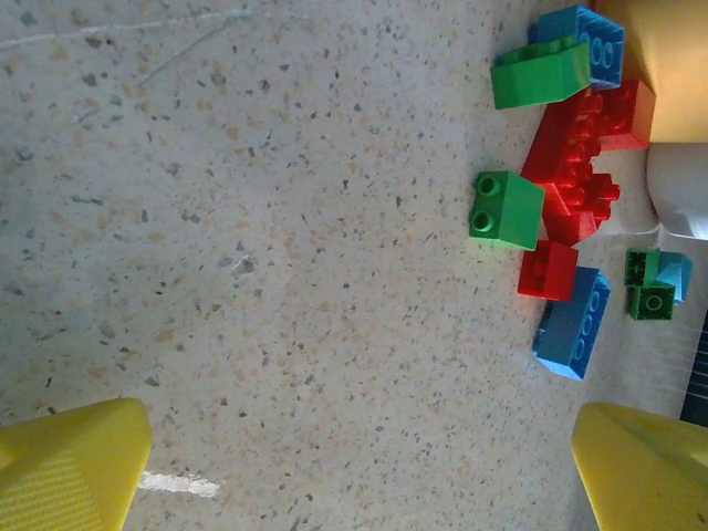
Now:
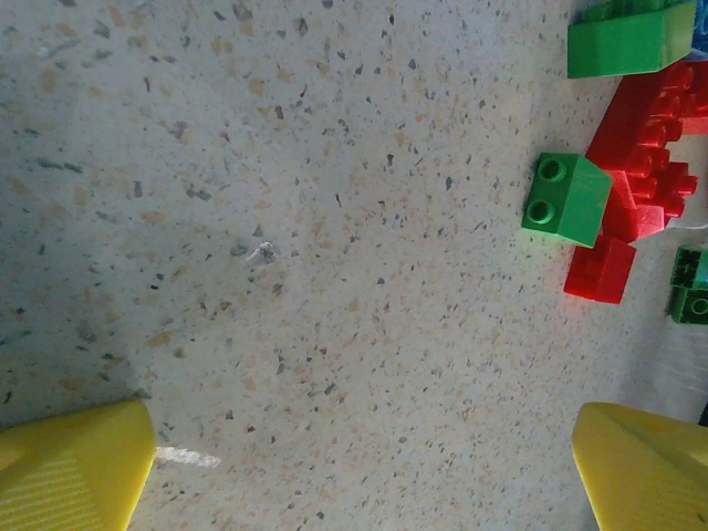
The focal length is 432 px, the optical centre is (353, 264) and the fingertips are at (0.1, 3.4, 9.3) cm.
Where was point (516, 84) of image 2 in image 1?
[449, 117]
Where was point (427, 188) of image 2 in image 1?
[380, 206]
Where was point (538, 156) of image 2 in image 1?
[477, 175]
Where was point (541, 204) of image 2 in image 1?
[482, 214]
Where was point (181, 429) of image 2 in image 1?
[184, 413]
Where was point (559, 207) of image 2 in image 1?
[497, 216]
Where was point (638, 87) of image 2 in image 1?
[560, 113]
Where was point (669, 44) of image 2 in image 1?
[569, 79]
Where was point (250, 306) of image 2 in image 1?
[236, 308]
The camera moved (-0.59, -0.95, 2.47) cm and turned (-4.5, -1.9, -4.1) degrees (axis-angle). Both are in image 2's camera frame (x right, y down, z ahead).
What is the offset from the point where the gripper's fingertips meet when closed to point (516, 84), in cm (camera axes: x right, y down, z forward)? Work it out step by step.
Match in image 1: (449, 117)
Lens distortion: small
With the camera's turn undone = (449, 117) rotated by (4.5, 1.9, 4.1) degrees = (479, 85)
Parallax in x = 479 − 516 = -37 px
Pixels from centre = 479 − 353 = 126 px
Depth = (focal length × move right − pixels from centre × move ahead) / parallax = (432 × (-0.59) − 126 × 2.47) / (-37) = (-254.88 − 311.22) / (-37) = -566.1 / (-37) = 15.3 cm
Right of the camera = (x − centre x) × depth / focal length = (516 − 353) × 15.3 / 432 = 5.8 cm
Down from the camera = (y − centre y) × depth / focal length = (84 − 264) × 15.3 / 432 = -6.4 cm
Offset = (right, down, depth) − fingertips = (5.8, -6.4, 15.3) − (0.1, 3.4, 9.3) = (5.7, -9.8, 6.0) cm
Between the fingers? no
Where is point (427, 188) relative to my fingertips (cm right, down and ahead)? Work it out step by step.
Match in image 1: (380, 206)
Lens distortion: small
With the camera's turn undone = (380, 206) rotated by (4.5, 1.9, 4.1) degrees = (400, 173)
Parallax in x = 400 − 427 = -27 px
Pixels from centre = 400 − 353 = 47 px
Depth = (focal length × move right − pixels from centre × move ahead) / parallax = (432 × (-0.59) − 47 × 2.47) / (-27) = (-254.88 − 116.09) / (-27) = -370.97 / (-27) = 13.7 cm
Right of the camera = (x − centre x) × depth / focal length = (427 − 353) × 13.7 / 432 = 2.3 cm
Down from the camera = (y − centre y) × depth / focal length = (188 − 264) × 13.7 / 432 = -2.4 cm
Offset = (right, down, depth) − fingertips = (2.3, -2.4, 13.7) − (0.1, 3.4, 9.3) = (2.2, -5.8, 4.4) cm
Between the fingers? no
